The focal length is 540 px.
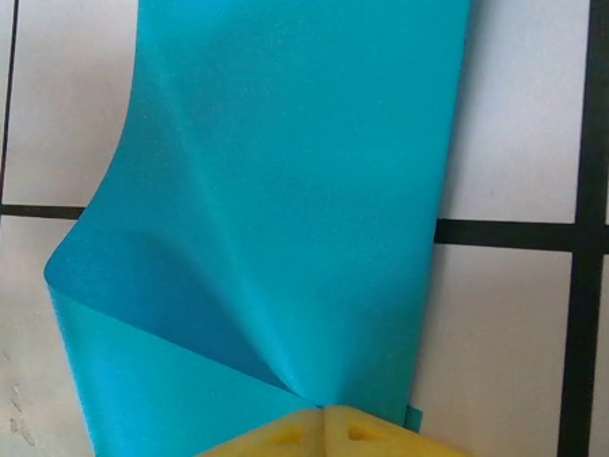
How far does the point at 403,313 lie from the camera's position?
0.09 m

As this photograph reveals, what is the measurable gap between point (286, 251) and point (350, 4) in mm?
46

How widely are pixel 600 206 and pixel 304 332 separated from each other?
0.05 metres

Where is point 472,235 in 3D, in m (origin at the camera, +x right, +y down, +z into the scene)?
(0.026, 0.001, 0.083)

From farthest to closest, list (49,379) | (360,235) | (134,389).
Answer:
(49,379), (134,389), (360,235)

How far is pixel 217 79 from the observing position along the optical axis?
4.61 inches

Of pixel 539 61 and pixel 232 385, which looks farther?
pixel 232 385

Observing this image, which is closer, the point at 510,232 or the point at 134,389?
the point at 510,232

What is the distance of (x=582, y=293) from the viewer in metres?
0.07

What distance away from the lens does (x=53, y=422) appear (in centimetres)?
16.3

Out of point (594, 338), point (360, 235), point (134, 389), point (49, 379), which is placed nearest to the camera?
point (594, 338)

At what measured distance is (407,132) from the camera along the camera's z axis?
88 mm

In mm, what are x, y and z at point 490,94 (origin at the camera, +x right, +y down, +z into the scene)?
(29, -21, 82)

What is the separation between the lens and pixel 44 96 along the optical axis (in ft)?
0.60

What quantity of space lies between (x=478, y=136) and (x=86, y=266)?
0.11m

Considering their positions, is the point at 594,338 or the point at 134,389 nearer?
the point at 594,338

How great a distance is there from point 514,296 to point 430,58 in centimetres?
4.0

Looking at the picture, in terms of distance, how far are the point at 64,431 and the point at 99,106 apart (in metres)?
0.10

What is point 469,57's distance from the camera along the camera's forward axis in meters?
0.09

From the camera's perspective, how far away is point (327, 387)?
0.312 ft

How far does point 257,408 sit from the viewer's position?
0.10 m

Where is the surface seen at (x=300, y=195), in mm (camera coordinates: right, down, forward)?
(-1, -6, 101)

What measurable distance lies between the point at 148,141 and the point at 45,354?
8.4 cm
